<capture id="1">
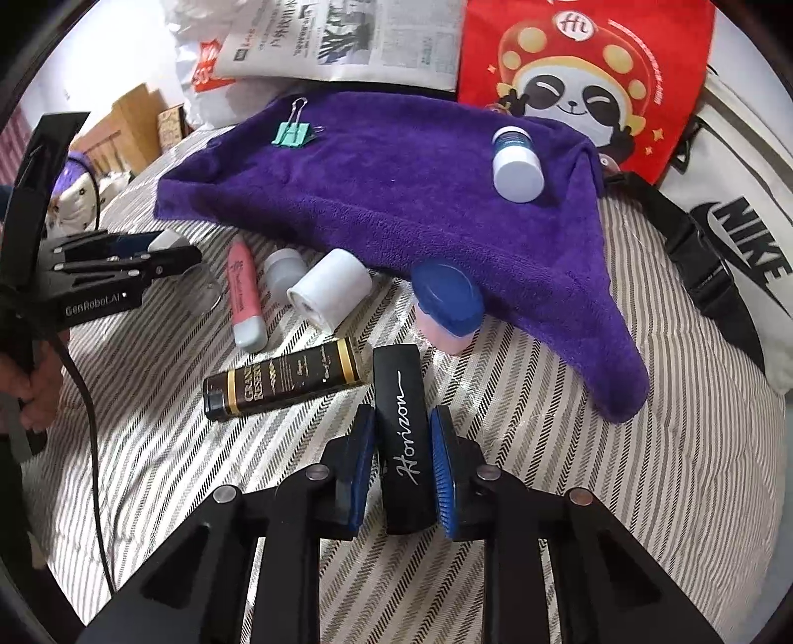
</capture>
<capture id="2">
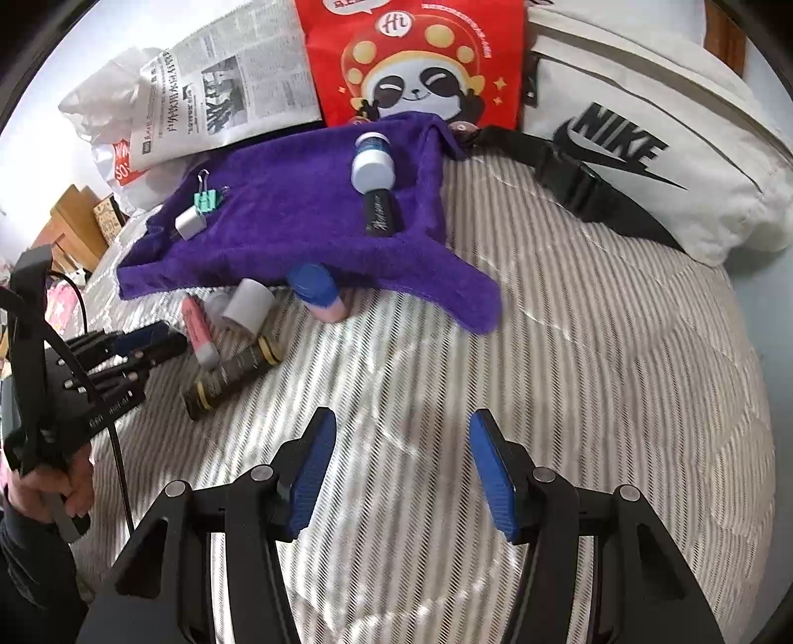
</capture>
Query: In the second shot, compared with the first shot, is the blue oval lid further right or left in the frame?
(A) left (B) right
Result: A
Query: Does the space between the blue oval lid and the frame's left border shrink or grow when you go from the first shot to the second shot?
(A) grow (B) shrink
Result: B
